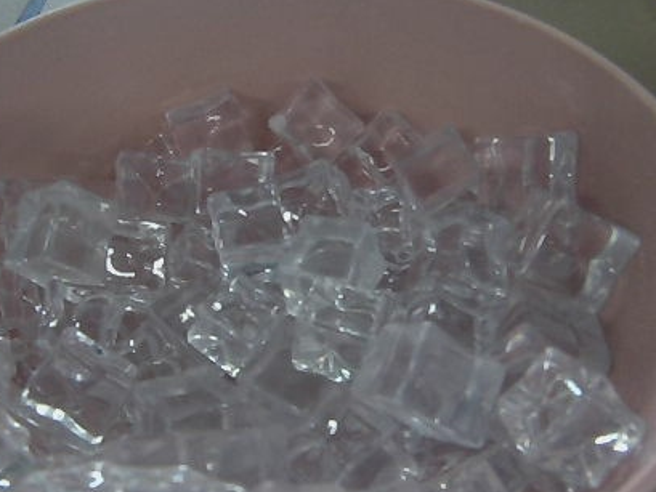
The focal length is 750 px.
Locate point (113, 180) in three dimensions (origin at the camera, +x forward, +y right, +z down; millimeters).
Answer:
(252, -74, -23)

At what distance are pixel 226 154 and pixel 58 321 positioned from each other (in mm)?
78

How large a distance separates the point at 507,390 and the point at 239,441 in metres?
0.06

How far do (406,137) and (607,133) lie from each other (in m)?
0.06

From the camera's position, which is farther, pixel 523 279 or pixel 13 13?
pixel 13 13

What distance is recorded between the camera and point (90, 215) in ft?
0.71

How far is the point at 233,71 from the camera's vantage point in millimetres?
250

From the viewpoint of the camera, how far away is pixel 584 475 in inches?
6.04

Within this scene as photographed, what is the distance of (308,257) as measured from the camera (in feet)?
0.70

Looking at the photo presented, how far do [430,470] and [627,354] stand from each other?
5.7cm

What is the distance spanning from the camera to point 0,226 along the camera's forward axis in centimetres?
21.1

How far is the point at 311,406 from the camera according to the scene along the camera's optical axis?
0.17 metres

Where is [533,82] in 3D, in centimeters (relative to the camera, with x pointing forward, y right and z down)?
(22.1, 5.9, -4.7)

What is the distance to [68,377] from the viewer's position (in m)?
0.18

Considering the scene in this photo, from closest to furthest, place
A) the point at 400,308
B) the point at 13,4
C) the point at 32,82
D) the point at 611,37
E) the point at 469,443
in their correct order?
the point at 469,443, the point at 400,308, the point at 32,82, the point at 611,37, the point at 13,4

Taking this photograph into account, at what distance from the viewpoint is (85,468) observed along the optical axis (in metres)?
0.15

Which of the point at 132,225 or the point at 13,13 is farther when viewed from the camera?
the point at 13,13

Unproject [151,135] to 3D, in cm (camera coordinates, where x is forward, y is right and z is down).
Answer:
(25.4, -6.1, -3.8)

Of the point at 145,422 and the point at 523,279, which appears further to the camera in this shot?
the point at 523,279

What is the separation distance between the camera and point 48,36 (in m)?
0.22

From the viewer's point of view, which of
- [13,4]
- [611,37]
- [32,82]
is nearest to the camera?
[32,82]

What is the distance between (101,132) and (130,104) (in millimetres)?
13
